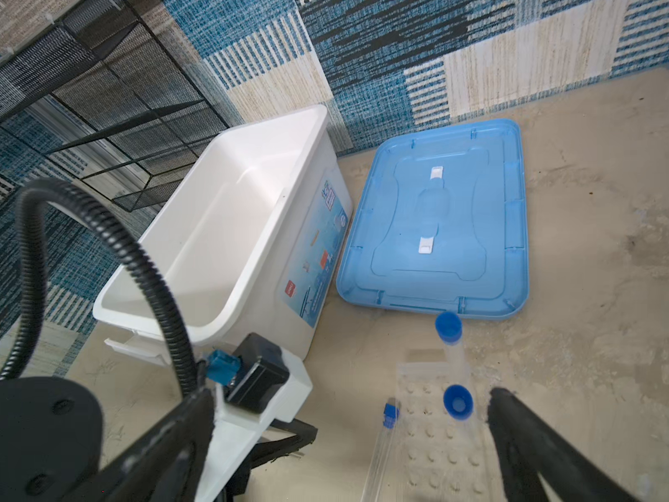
The blue lid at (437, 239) is fixed in place; which horizontal direction should the white bin at (243, 239) be shifted to reach it?
Answer:
Right.
Considering the gripper fingers open to 0.51 metres, is the blue lid too wide to fit between them? Reply YES or NO.
Answer:
NO.
